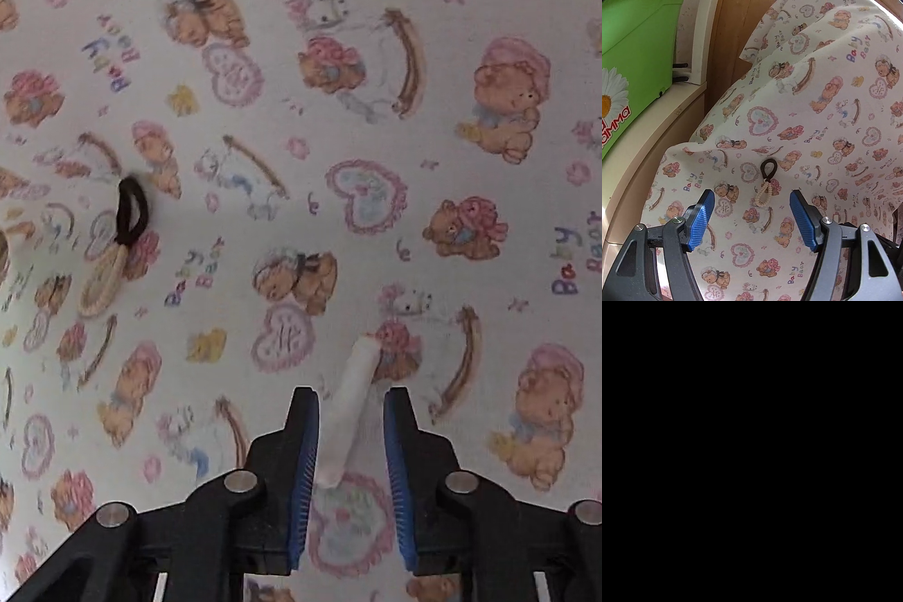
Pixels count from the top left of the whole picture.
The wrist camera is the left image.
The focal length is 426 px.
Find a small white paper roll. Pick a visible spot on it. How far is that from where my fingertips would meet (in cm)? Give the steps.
Where the fingertips would meet: pixel (354, 408), depth ~ 12.9 cm
Small white paper roll: pixel (348, 413), depth ~ 13.8 cm
Ahead = object depth - fingertip depth = 13.8 - 12.9 = 0.9 cm
Right of the fingertips ~ -0.2 cm
Down from the fingertips ~ 0.5 cm
Total distance = sqrt(ahead**2 + right**2 + down**2) = sqrt(0.9**2 + (-0.2)**2 + 0.5**2) = 1.0 cm
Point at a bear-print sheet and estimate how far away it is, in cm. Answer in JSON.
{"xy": [560, 101], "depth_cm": 11.2}
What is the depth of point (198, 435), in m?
0.151
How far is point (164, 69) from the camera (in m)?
0.146
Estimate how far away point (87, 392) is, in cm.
17.4
